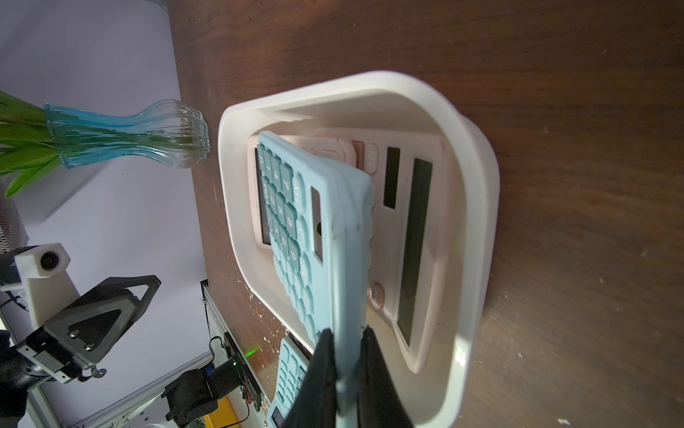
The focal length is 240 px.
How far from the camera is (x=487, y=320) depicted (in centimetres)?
14.5

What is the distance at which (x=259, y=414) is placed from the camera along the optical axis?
1.843 ft

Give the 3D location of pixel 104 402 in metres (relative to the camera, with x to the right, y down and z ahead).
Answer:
(-0.688, 0.522, 0.690)

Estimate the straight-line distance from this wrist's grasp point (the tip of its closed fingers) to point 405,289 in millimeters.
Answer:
57

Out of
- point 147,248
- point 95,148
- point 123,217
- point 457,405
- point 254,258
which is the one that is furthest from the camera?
point 147,248

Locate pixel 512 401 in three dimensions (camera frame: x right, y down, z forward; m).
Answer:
(0.101, 0.109, 0.144)

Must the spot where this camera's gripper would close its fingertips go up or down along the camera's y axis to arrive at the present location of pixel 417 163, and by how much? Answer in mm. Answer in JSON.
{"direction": "up", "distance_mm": 72}

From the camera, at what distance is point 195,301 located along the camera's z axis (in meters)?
0.78

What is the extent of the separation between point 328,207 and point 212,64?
0.41 m

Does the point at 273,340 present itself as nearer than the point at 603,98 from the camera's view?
No

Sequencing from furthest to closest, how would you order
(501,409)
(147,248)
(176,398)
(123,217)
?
(147,248) > (123,217) > (176,398) > (501,409)

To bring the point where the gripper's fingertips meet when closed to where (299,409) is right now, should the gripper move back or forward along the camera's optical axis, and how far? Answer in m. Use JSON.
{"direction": "back", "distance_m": 0.034}

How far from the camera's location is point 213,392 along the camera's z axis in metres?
0.54

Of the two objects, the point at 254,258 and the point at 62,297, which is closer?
the point at 254,258

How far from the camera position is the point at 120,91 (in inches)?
20.47

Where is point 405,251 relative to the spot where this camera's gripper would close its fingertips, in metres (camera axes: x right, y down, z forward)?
(0.035, -0.028, 0.042)

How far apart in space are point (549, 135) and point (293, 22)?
220 millimetres

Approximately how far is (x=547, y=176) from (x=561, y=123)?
0.87 inches

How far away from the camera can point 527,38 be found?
4.27 inches

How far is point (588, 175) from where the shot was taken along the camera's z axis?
10.3cm

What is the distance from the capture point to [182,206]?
0.67 m

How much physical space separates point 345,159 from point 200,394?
0.62m

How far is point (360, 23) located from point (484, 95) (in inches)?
3.99

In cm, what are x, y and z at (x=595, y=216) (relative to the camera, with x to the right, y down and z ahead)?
(10.9, 0.3, 10.4)

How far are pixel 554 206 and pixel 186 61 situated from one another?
0.60m

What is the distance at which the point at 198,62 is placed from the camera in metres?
0.42
